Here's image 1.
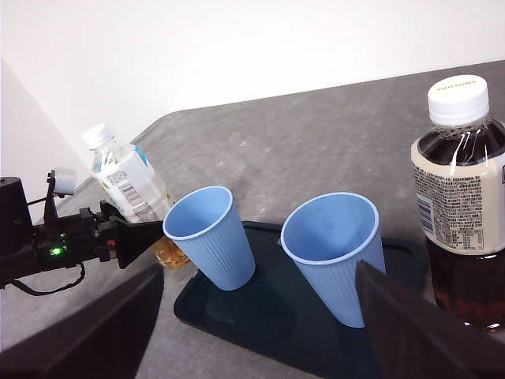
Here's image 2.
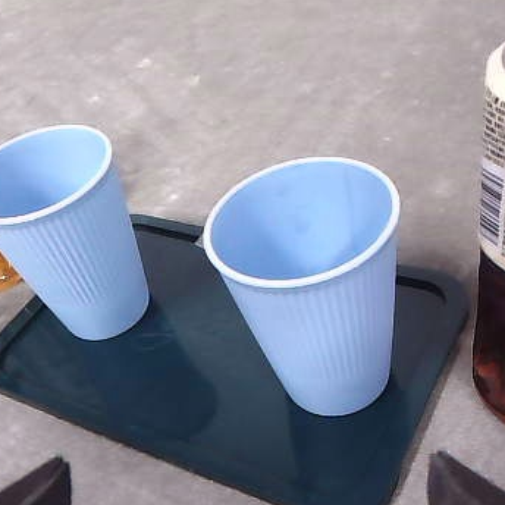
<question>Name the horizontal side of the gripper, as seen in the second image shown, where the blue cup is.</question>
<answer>Left.</answer>
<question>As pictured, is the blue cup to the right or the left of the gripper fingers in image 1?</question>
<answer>Right.</answer>
